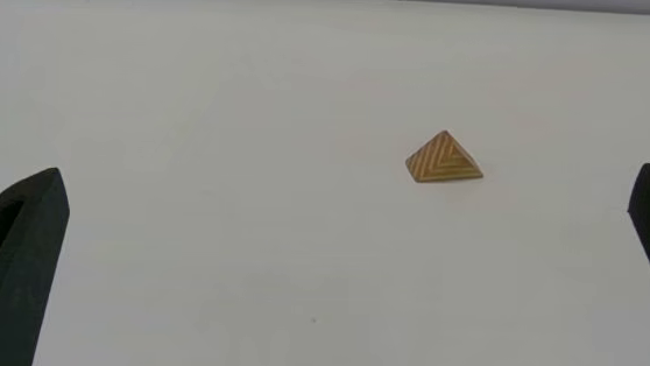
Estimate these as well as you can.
Work out how far the triangular block at (444, 157) is from the camera's viewpoint. [cm] Round it. Digits only.
Answer: 49
Which of the point at (265, 51) or the point at (94, 297) is the shorter distance from the camera?
Answer: point at (94, 297)
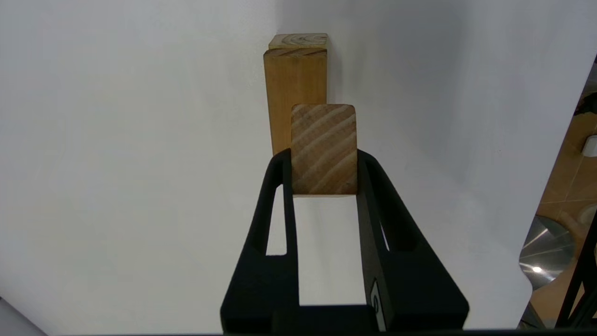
Work out how far the triangular block at (324, 148) is from the camera's viewpoint. [cm] Round it. Digits only.
Answer: 11
Which of the rectangular block at (294, 93) or the point at (222, 112) is the shorter distance from the camera?
Answer: rectangular block at (294, 93)
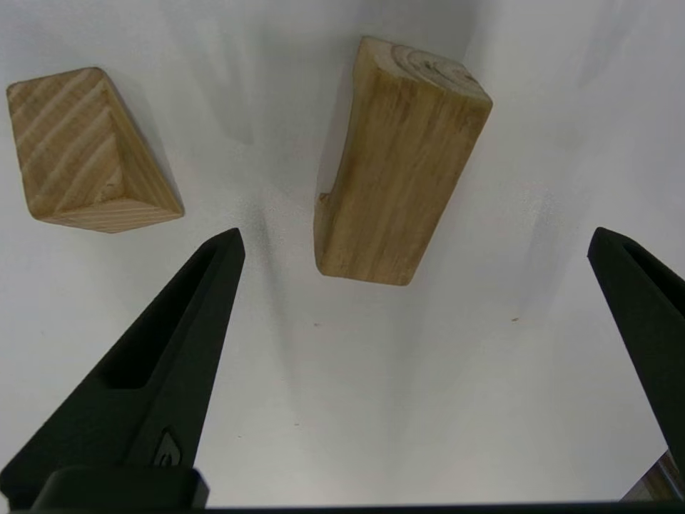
Work out how far the triangular block at (86, 153) is from the camera's viewpoint. [cm] Round it. Digits only.
Answer: 12
Which of the point at (39, 276) or the arched block at (401, 161) is the shorter distance from the camera?
Answer: arched block at (401, 161)
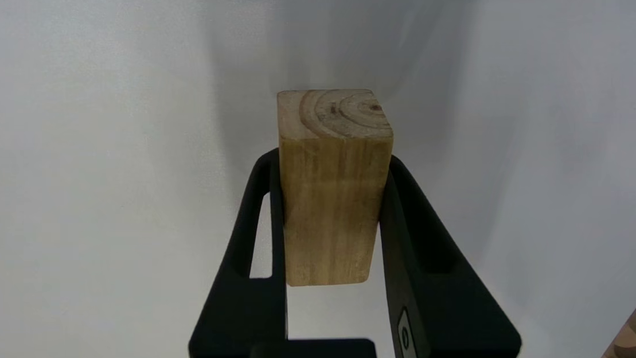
Work out how far the arched block at (333, 184) is from the camera's viewpoint. [cm] Round it. Digits only.
Answer: 10
Which of the point at (523, 3) or the point at (500, 249) is the shorter distance from the camera?
Answer: point at (523, 3)
